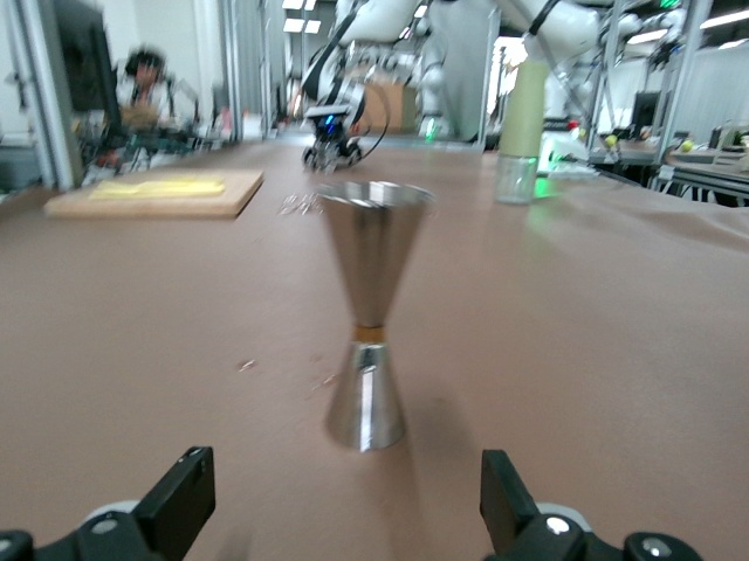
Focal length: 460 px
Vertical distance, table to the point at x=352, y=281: 0.08 m
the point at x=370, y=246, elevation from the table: 0.10 m
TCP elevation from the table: 0.03 m
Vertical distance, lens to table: 0.15 m
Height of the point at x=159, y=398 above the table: 0.00 m
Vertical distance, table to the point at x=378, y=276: 0.08 m
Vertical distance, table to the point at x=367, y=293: 0.07 m
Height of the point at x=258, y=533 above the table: 0.00 m
